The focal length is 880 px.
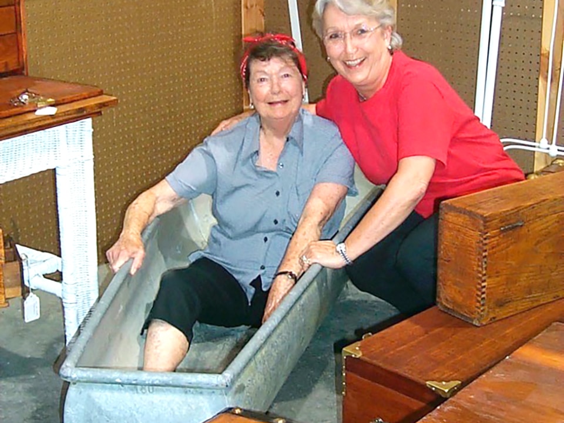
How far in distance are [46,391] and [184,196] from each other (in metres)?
0.66

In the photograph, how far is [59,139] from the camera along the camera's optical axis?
2.23 m

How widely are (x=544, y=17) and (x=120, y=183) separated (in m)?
1.61

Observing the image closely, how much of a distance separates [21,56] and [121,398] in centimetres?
121

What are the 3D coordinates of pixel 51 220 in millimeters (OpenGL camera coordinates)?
(-813, -32, -3107)

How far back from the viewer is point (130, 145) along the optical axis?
328 centimetres

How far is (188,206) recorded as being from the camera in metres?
2.63

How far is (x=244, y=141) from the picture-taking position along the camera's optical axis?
93.0 inches

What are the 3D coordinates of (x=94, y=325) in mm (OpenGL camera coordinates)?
(-408, -248, -1915)

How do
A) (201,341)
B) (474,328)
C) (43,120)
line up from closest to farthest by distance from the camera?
(474,328) → (43,120) → (201,341)

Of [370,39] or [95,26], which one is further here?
[95,26]

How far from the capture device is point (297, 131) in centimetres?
234

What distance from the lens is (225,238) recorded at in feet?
7.92

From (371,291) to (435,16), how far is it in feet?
3.75

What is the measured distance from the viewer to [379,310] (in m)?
2.91

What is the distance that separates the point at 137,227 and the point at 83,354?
0.51 m

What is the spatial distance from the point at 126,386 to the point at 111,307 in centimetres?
34

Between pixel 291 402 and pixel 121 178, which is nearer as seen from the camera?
pixel 291 402

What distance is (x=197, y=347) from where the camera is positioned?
2.44 meters

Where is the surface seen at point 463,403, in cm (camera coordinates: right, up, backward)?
(25, -26, -120)

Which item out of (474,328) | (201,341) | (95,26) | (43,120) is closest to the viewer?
(474,328)

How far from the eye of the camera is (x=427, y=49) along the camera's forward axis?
3.23 m
